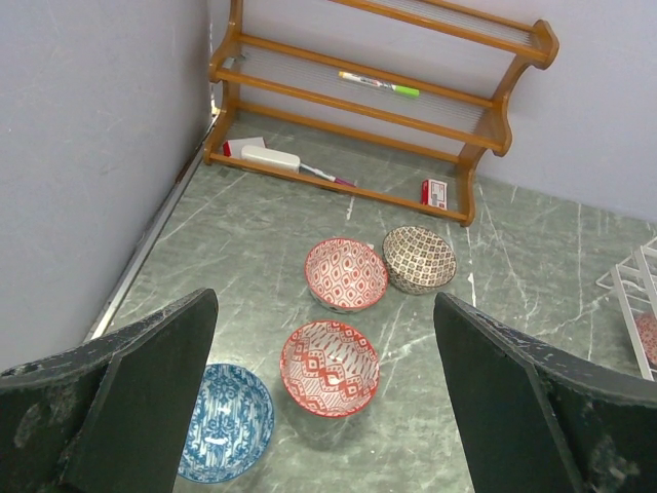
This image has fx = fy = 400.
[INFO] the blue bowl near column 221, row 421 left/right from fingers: Left 12.3 centimetres
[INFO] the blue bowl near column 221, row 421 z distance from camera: 45.6 centimetres
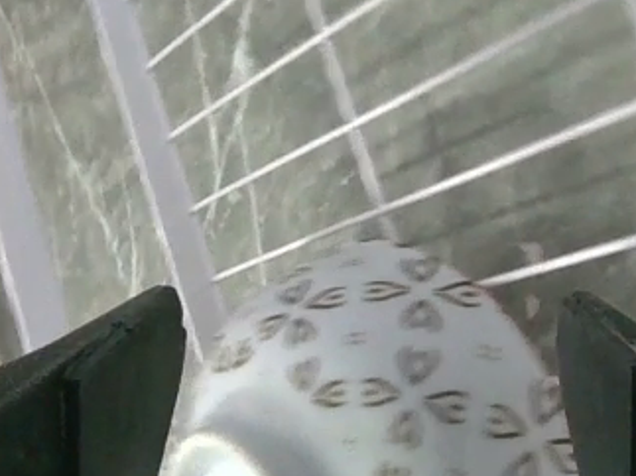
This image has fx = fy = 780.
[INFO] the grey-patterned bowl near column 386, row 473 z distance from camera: 16.4 centimetres
